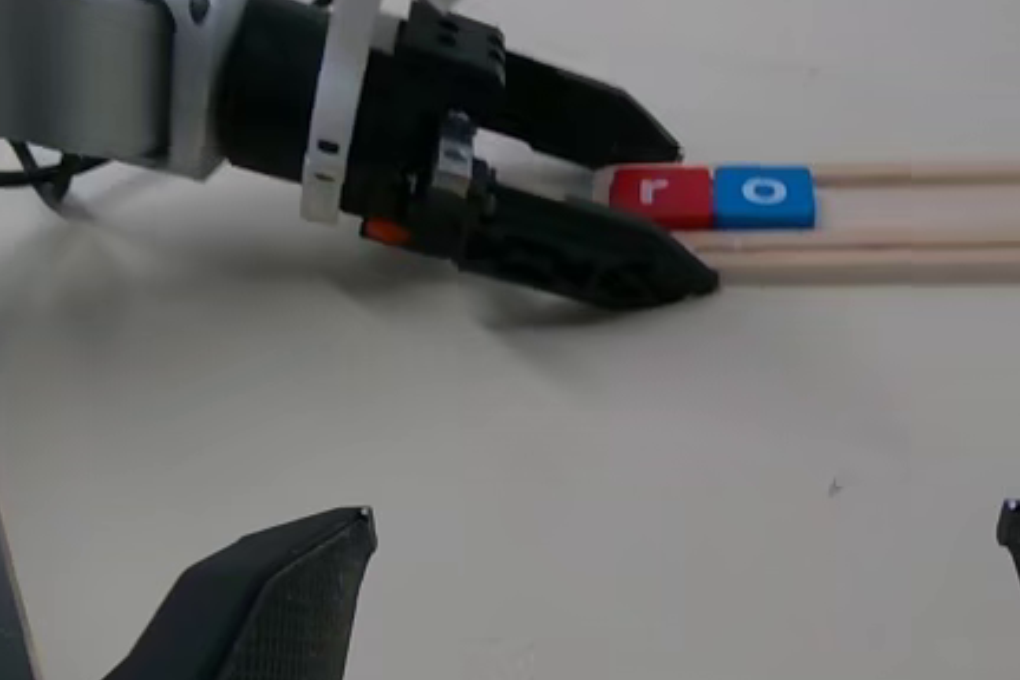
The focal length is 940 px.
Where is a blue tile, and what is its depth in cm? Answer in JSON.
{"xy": [754, 194], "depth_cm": 29.6}
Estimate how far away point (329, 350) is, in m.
0.27
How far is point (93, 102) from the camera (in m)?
0.24
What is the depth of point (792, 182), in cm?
29.8
